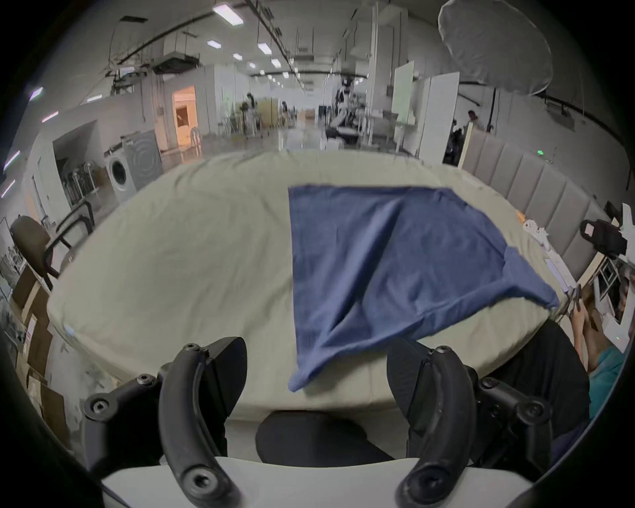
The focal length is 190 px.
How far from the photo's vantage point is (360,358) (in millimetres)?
195

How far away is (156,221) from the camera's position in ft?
1.281

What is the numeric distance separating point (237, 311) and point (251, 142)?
5.032 meters

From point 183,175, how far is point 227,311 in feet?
2.613

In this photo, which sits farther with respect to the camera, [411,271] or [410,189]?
[410,189]

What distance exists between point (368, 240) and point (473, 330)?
24.3 centimetres

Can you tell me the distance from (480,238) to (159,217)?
90.3 cm

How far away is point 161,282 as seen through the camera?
0.254m

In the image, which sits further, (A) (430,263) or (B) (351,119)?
(B) (351,119)

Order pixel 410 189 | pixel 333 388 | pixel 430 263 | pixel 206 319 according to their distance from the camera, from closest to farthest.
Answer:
pixel 333 388
pixel 206 319
pixel 430 263
pixel 410 189

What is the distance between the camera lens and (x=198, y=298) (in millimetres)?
241

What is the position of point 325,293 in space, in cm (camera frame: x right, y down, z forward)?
(1.0, 5.4, 25.9)

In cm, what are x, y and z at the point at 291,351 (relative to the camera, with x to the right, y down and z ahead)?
(-3.1, 11.3, 20.1)

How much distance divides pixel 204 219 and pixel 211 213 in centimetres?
2.9

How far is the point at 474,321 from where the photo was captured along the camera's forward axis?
22.0cm

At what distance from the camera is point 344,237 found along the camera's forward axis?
0.351 m

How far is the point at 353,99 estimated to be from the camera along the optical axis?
2999mm

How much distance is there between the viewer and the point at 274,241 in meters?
0.338

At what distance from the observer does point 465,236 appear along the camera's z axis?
0.394m

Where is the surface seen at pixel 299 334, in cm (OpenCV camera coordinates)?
(-2.3, 9.6, 21.3)

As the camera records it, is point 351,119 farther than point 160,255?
Yes

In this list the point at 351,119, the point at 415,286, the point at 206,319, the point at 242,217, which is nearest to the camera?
the point at 206,319

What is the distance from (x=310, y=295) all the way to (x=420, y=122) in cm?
415.8
